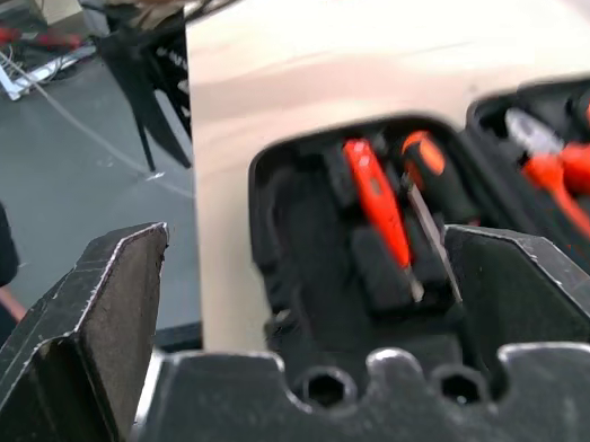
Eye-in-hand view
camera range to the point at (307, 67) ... 43cm
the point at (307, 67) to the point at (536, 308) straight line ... 40cm
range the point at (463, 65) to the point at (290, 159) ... 20cm
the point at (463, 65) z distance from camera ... 40cm
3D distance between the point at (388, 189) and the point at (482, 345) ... 19cm
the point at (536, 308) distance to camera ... 7cm
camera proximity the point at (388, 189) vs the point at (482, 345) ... the point at (482, 345)
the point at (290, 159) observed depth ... 31cm
